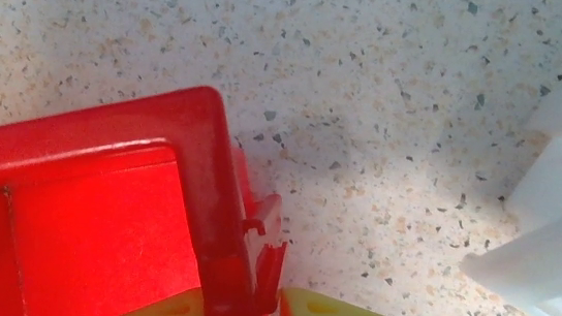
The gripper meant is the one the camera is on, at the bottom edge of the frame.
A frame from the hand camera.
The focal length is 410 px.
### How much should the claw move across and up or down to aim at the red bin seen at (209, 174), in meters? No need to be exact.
Left 0.01 m, up 0.04 m.

